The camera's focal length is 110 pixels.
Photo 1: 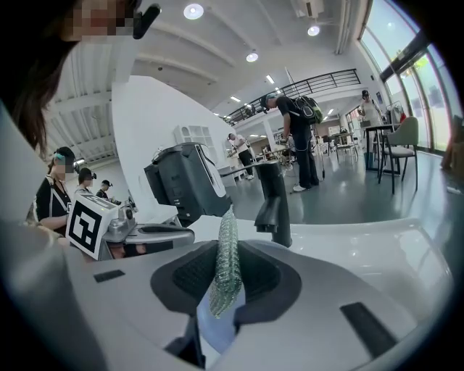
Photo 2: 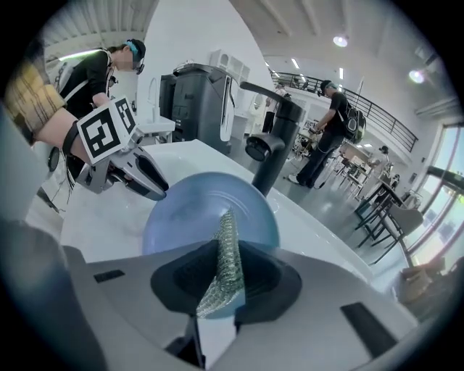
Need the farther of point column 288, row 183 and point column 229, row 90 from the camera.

point column 288, row 183

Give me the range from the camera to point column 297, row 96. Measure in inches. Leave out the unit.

141.4

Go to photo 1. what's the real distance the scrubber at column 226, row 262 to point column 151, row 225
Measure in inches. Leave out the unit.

6.7

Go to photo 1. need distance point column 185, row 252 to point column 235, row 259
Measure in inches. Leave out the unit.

1.7

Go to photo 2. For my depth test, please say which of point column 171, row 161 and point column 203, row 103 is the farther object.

point column 203, row 103

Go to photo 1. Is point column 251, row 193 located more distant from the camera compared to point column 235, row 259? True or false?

true

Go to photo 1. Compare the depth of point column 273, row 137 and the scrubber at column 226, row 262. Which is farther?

point column 273, row 137

